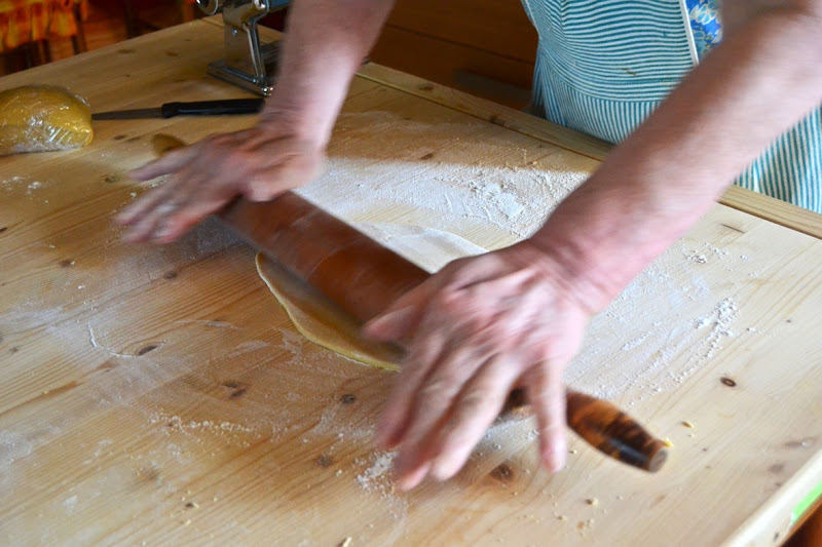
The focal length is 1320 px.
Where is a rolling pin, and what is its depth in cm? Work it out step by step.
Pixel: (390, 278)
Opposite edges: (152, 143), (662, 463)
Apparent size = sqrt((662 - 152)^2 + (463 - 143)^2) = 602 px
Physical size: about 44.2 cm
Depth = focal length * physical size / apparent size = 1320 * 44.2 / 602 = 96.9 cm
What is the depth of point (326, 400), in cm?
90.7
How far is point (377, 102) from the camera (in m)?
1.30
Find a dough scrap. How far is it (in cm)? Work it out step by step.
Pixel: (336, 318)
Opposite edges: (295, 326), (461, 238)
Apparent size = sqrt((461 - 295)^2 + (326 - 238)^2) = 188 px
Physical size: about 14.3 cm
Depth = focal length * physical size / apparent size = 1320 * 14.3 / 188 = 100.4 cm
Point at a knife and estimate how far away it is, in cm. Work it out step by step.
Pixel: (186, 110)
Opposite edges: (91, 116), (264, 102)
Apparent size = sqrt((264 - 91)^2 + (116 - 102)^2) = 174 px
Physical size: about 16.7 cm
Depth = focal length * physical size / apparent size = 1320 * 16.7 / 174 = 126.7 cm
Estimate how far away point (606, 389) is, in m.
0.91
